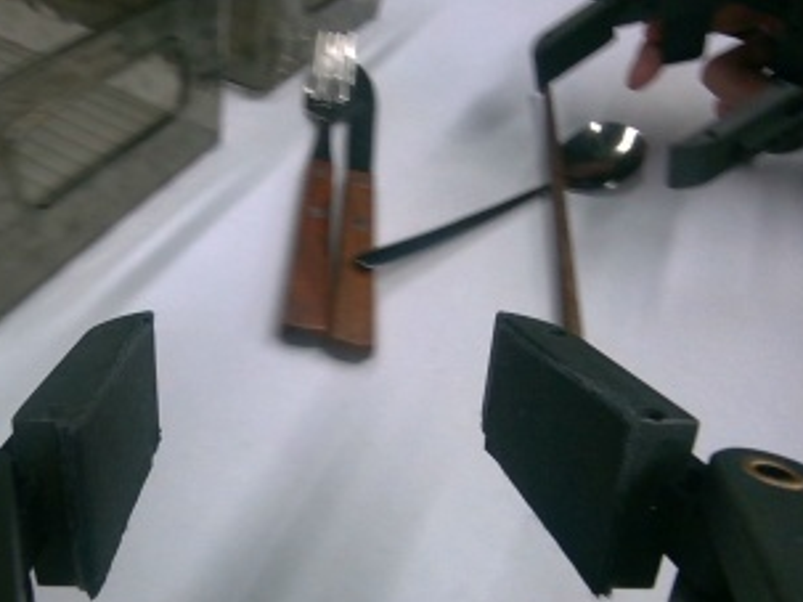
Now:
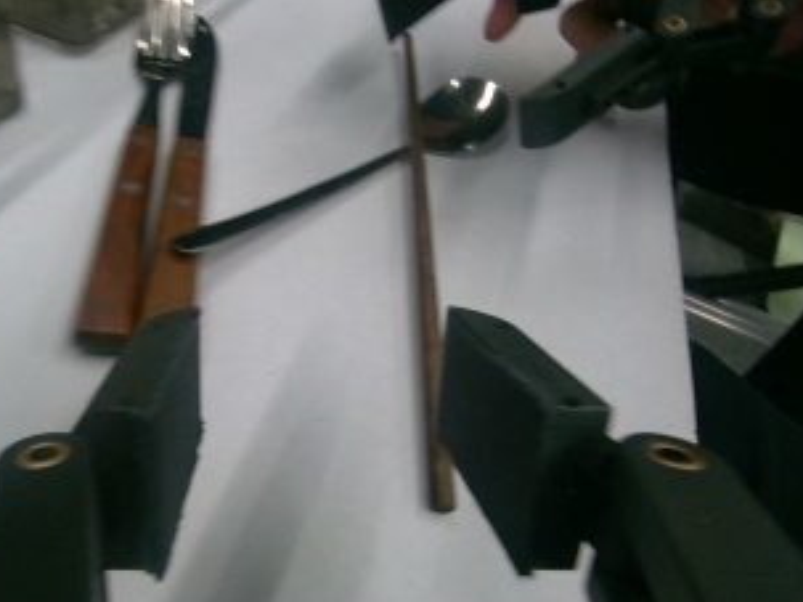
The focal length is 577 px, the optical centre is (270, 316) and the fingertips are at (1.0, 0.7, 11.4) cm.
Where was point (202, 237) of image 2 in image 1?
[377, 256]
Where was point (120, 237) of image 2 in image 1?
[312, 252]
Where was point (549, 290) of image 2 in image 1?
[686, 319]
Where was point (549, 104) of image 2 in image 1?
[701, 151]
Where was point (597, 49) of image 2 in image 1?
[749, 102]
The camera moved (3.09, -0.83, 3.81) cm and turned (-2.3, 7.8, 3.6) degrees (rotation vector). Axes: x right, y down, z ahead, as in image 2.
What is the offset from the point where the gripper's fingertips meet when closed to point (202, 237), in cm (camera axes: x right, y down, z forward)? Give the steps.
In image 1: (377, 256)
Lens distortion: small
Corrected for the turn = (377, 256) rotated by (2.3, -7.8, -3.6) degrees = (293, 229)
Shift in x = 293 - 202 = 91 px
Pixels from centre = 293 - 270 = 23 px
Depth = (focal length · move right - pixels from centre · move ahead) / shift = (577 · 3.09 - 23 · 3.81) / 91 = (1782.93 - 87.63) / 91 = 1695.3 / 91 = 18.6 cm
Right of the camera = (x - centre x) · depth / focal length = (202 - 270) · 18.6 / 577 = -2.2 cm
Down from the camera = (y - centre y) · depth / focal length = (237 - 316) · 18.6 / 577 = -2.5 cm
From the fingertips = (right, down, depth) - fingertips = (-2.2, -2.5, 18.6) - (1.0, 0.7, 11.4) = (-3.2, -3.2, 7.2) cm
Is that point where the fingertips would close? no
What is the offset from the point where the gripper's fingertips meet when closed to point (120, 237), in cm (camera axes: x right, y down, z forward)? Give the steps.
In image 1: (312, 252)
Lens distortion: small
Corrected for the turn = (312, 252) rotated by (2.3, -7.8, -3.6) degrees = (229, 228)
Shift in x = 229 - 120 = 109 px
Pixels from centre = 229 - 270 = -41 px
Depth = (focal length · move right - pixels from centre · move ahead) / shift = (577 · 3.09 - (-41) · 3.81) / 109 = (1782.93 - (-156.21)) / 109 = 1939.14 / 109 = 17.8 cm
Right of the camera = (x - centre x) · depth / focal length = (120 - 270) · 17.8 / 577 = -4.6 cm
Down from the camera = (y - centre y) · depth / focal length = (237 - 316) · 17.8 / 577 = -2.4 cm
From the fingertips = (right, down, depth) - fingertips = (-4.6, -2.4, 17.8) - (1.0, 0.7, 11.4) = (-5.6, -3.1, 6.4) cm
Is that point where the fingertips would close? no
